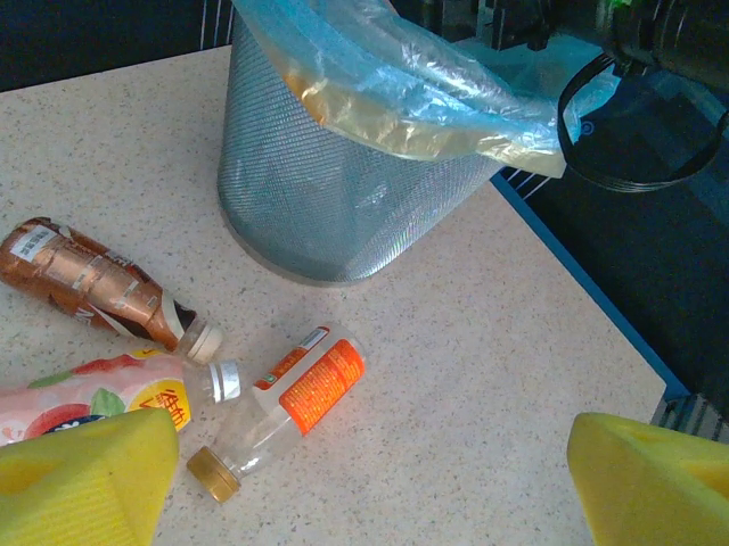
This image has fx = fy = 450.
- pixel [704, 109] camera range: 466 millimeters
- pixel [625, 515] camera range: 74 millimeters
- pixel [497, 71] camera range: 379 millimeters
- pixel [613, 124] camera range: 532 millimeters
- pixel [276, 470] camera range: 363 millimeters
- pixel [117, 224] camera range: 400 millimeters
